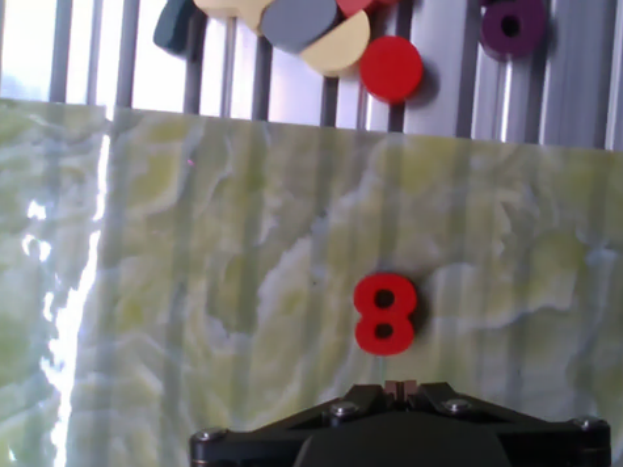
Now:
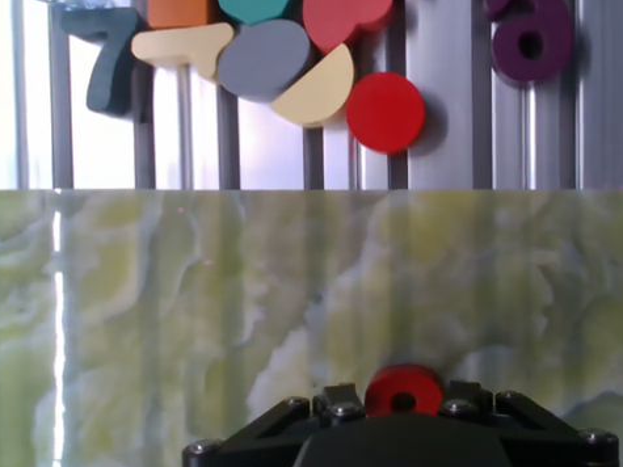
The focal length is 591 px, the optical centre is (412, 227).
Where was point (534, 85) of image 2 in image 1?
[511, 59]
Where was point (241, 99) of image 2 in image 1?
[276, 48]
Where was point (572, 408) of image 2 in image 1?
[517, 317]
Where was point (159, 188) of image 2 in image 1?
[202, 114]
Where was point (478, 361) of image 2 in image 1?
[446, 274]
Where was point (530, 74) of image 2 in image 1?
[509, 49]
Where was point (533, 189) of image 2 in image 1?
[503, 141]
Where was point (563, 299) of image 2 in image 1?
[519, 231]
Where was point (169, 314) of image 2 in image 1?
[201, 216]
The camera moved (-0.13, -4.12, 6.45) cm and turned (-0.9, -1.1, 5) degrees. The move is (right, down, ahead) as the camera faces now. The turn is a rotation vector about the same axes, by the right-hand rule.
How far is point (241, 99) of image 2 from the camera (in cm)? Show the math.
Same point in image 1: (276, 48)
Lens distortion: small
Corrected for the turn = (276, 48) rotated by (0.9, 1.1, -5) degrees = (272, 51)
Disparity in y = 51 - 99 = -48 px
Pixels from centre = 51 - 227 = -176 px
Depth = (focal length * move down - pixels from centre * move ahead) / disparity = (591 * (-4.12) - (-176) * 6.45) / (-48) = (-2434.92 - (-1135.2)) / (-48) = -1299.72 / (-48) = 27.1 cm
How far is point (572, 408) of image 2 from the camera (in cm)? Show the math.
Same point in image 1: (517, 317)
Lens distortion: small
Corrected for the turn = (517, 317) rotated by (0.9, 1.1, -5) degrees = (536, 298)
Disparity in y = 298 - 408 = -110 px
Pixels from centre = 298 - 227 = 71 px
Depth = (focal length * move down - pixels from centre * move ahead) / disparity = (591 * (-4.12) - 71 * 6.45) / (-110) = (-2434.92 - 457.95) / (-110) = -2892.87 / (-110) = 26.3 cm
